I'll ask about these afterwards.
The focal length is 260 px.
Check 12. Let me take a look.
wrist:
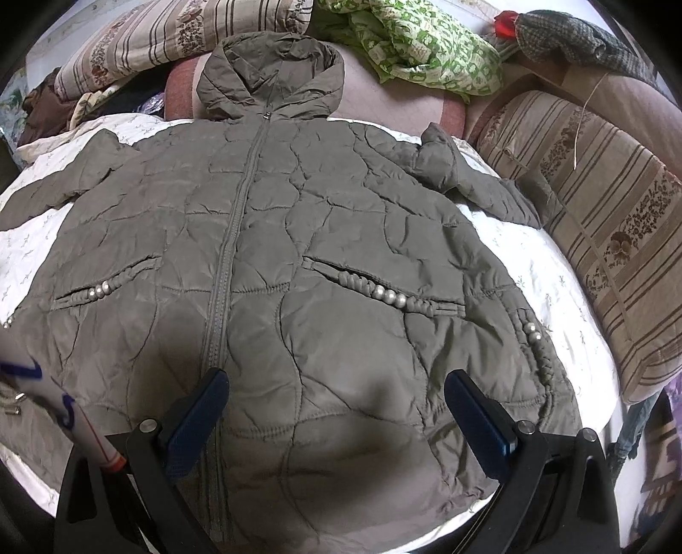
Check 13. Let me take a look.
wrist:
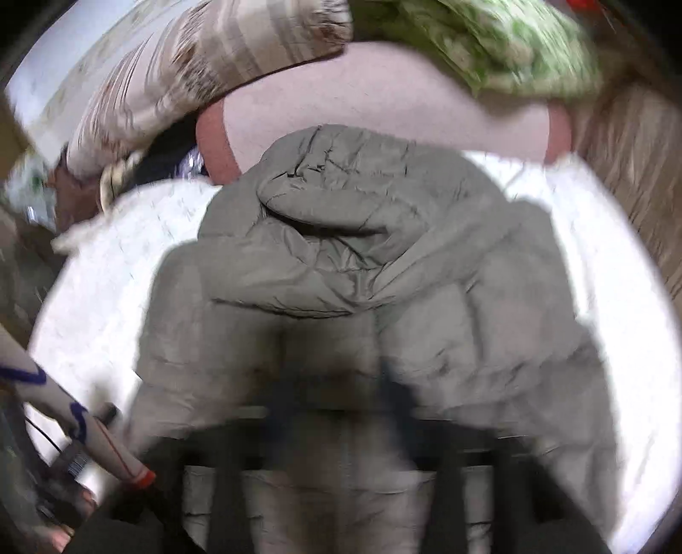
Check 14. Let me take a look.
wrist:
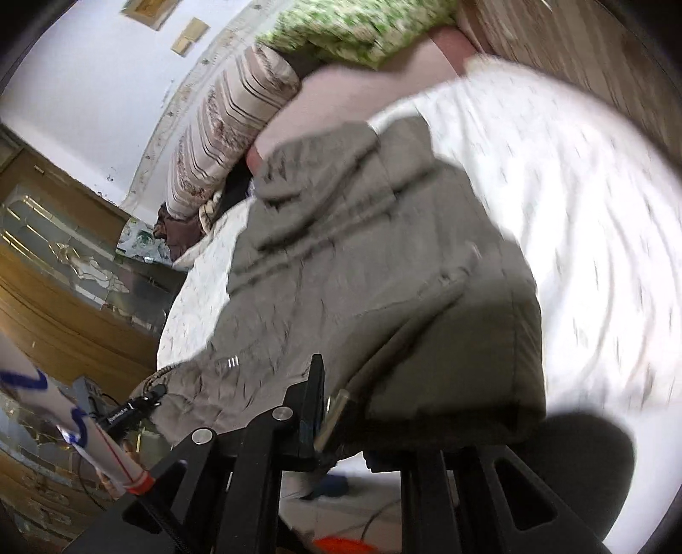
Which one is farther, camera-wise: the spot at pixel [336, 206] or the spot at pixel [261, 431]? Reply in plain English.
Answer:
The spot at pixel [336, 206] is the farther one.
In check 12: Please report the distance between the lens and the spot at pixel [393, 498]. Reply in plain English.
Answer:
It's about 112 mm away.
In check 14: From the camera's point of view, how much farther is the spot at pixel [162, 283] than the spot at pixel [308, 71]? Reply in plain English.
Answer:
Approximately 636 mm.
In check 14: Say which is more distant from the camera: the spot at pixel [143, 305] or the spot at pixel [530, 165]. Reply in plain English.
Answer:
The more distant is the spot at pixel [143, 305].
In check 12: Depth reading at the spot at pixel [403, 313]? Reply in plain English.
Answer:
I'd say 204 mm.
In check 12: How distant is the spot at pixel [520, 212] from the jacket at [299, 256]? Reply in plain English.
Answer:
Around 447 mm.
